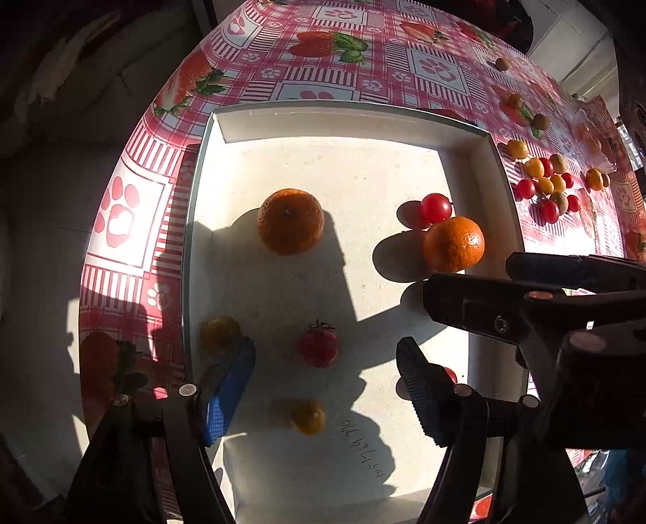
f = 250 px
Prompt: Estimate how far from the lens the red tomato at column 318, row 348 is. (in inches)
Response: 5.3 in

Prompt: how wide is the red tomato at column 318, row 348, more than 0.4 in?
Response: Yes

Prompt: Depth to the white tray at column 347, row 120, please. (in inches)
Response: 5.9 in

